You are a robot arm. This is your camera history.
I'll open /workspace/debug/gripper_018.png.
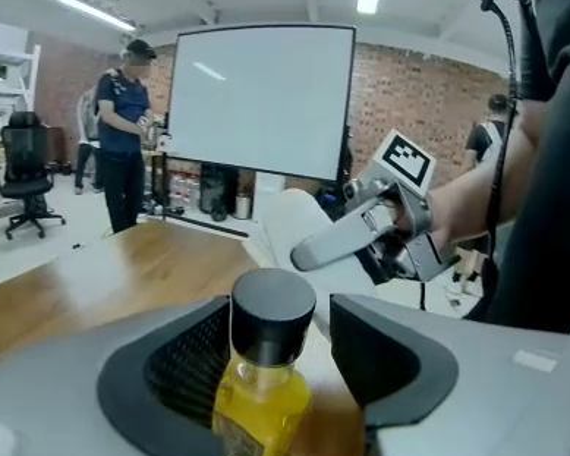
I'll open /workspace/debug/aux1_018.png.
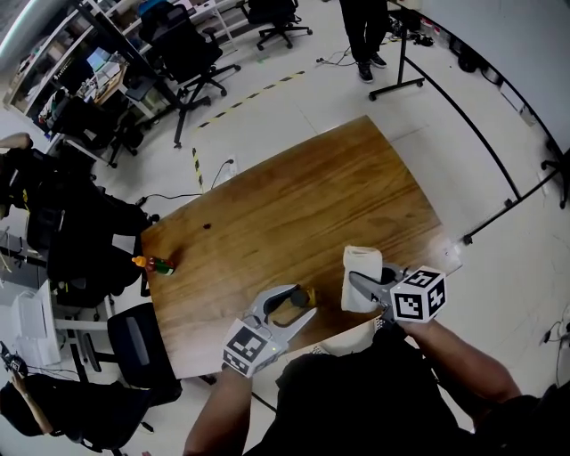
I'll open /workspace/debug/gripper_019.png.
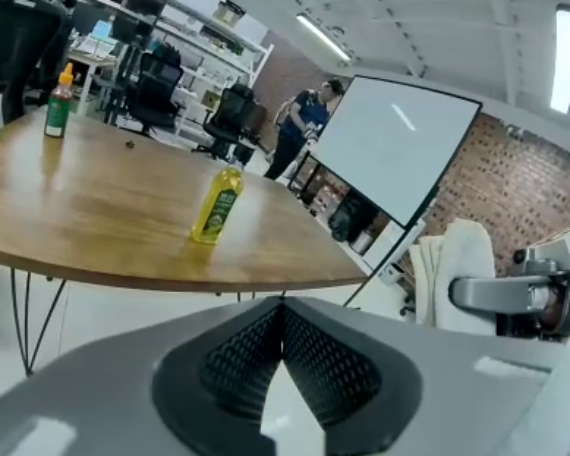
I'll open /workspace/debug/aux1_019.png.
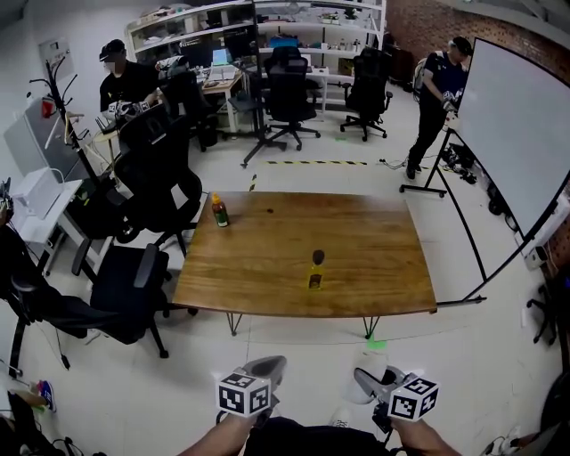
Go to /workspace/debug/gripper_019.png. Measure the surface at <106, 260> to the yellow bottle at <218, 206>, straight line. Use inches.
approximately 7.9 inches
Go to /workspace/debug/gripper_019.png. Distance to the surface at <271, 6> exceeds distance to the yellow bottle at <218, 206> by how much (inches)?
approximately 91.8 inches
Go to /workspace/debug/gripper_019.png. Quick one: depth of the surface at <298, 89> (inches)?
approximately 193.8 inches
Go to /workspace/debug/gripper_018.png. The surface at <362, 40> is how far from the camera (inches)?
approximately 85.0 inches
